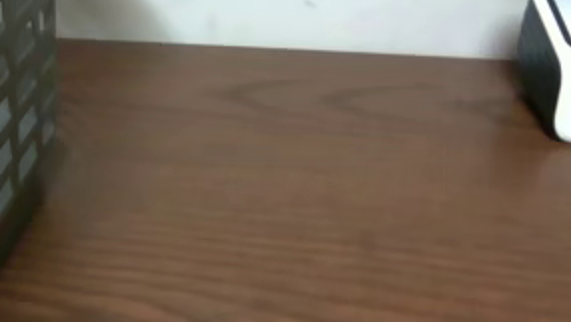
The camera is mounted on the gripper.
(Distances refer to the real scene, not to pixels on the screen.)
How far is it from the spot at pixel (x=414, y=185) over to the spot at pixel (x=334, y=161)?
Answer: 57 mm
does the spot at pixel (x=554, y=69) exceed 300 mm in distance from the camera
Answer yes or no.
Answer: yes
By how much does the camera's distance to the spot at pixel (x=484, y=207) exceed its distance to the spot at pixel (x=206, y=259)?
Answer: 62 mm
How much more depth does the spot at pixel (x=428, y=93) have than the spot at pixel (x=334, y=161)?
Answer: 99 mm
